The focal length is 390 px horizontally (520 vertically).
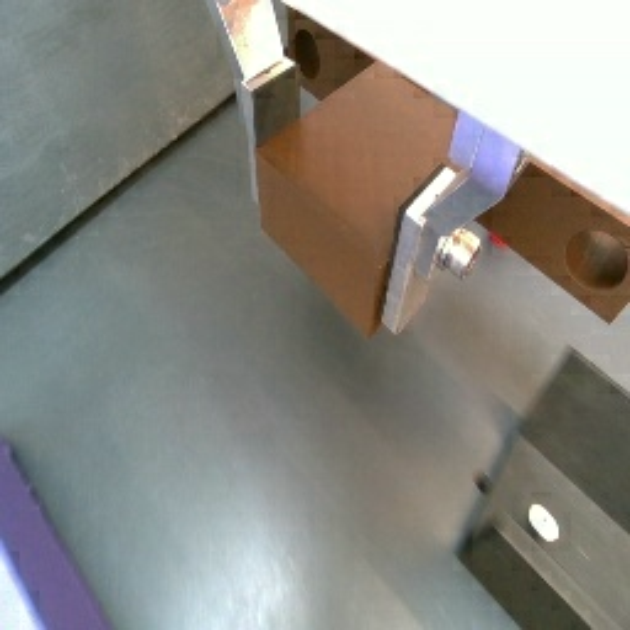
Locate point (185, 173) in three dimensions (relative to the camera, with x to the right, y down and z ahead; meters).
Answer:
(-0.091, -0.081, 0.286)

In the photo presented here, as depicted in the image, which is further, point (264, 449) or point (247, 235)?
point (247, 235)

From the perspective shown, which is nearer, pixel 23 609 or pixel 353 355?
pixel 23 609

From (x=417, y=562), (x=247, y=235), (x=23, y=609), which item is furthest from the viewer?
(x=247, y=235)

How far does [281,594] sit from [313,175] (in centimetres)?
13.7

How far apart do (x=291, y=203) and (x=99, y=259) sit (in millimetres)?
168

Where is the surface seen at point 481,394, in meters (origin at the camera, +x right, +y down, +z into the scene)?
(0.096, 0.032, 0.212)

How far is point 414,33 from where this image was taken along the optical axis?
0.07 metres

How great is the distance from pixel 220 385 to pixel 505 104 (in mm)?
181

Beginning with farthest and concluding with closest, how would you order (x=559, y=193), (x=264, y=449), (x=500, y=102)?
(x=264, y=449), (x=559, y=193), (x=500, y=102)

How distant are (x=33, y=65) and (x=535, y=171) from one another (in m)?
0.29

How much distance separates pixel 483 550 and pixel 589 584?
58mm

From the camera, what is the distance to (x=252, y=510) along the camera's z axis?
18.8 cm

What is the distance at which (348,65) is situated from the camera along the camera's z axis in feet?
0.65

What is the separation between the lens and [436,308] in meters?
0.23

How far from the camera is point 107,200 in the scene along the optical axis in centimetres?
27.6

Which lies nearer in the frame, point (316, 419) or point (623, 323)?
point (316, 419)

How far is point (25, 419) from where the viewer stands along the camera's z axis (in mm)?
208

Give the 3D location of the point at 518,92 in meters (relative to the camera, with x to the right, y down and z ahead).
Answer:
(0.034, -0.028, 0.062)

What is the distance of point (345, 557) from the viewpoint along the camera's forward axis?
179mm

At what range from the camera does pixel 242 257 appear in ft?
0.83

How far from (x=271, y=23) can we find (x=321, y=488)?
156 mm

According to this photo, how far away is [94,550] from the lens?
0.594 feet
